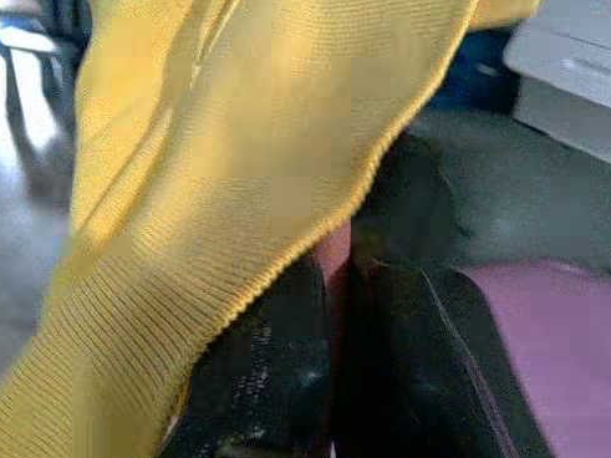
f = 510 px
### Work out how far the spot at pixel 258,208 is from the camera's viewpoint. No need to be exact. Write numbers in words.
eight centimetres

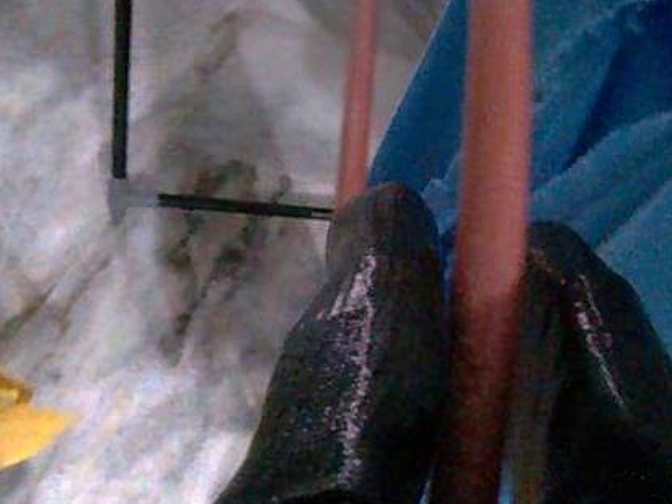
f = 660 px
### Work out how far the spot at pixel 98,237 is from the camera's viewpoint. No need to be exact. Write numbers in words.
seventy-nine centimetres

